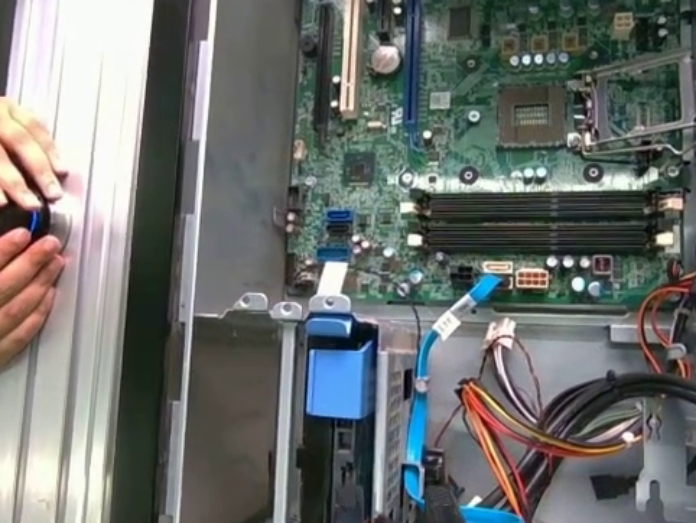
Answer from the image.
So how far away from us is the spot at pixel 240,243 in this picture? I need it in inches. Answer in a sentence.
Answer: The camera sees the spot at pixel 240,243 at a depth of 13.2 inches.
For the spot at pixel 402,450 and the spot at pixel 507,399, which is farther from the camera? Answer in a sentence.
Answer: Of the spot at pixel 402,450 and the spot at pixel 507,399, the one farther from the camera is the spot at pixel 507,399.
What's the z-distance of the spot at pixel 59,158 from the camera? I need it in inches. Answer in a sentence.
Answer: In camera coordinates, the spot at pixel 59,158 has a depth of 18.3 inches.
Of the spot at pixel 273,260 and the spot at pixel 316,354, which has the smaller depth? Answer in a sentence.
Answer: Between the spot at pixel 273,260 and the spot at pixel 316,354, the one that comes first in depth is the spot at pixel 316,354.
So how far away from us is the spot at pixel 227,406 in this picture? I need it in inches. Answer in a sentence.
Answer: From the viewpoint of this photo, the spot at pixel 227,406 is 12.4 inches away.
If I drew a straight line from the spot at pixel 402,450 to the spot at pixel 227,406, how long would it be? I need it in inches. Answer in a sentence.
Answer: Between the spot at pixel 402,450 and the spot at pixel 227,406, the distance is 4.1 inches.
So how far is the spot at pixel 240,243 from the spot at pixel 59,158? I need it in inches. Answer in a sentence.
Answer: distance from the spot at pixel 240,243 to the spot at pixel 59,158 is roughly 8.8 inches
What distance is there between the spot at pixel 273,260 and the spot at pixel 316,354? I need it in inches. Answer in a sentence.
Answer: Between the spot at pixel 273,260 and the spot at pixel 316,354, the distance is 6.4 inches.
